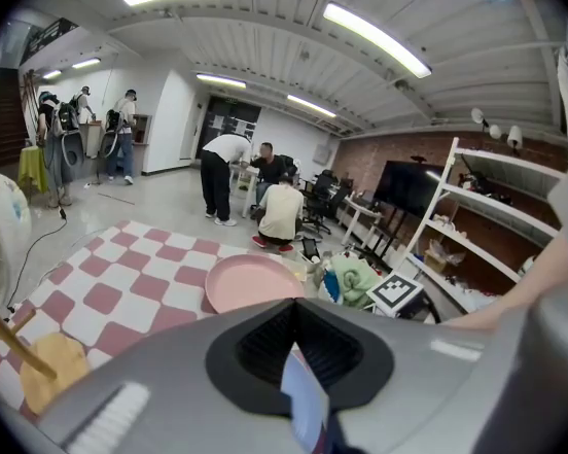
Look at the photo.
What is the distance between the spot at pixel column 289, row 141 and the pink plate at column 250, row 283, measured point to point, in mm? About 5282 mm
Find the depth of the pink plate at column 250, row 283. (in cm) About 41.8 cm
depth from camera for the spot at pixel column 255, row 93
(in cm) About 337.6 cm
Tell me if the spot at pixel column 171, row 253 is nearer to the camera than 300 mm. No
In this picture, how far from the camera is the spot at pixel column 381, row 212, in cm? About 264.2 cm
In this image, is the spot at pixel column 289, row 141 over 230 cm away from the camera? Yes
